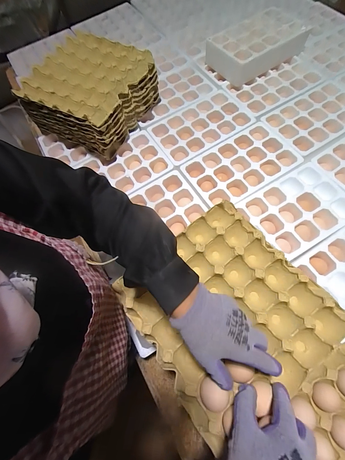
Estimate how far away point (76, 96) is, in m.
0.565
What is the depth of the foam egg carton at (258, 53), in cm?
72.3
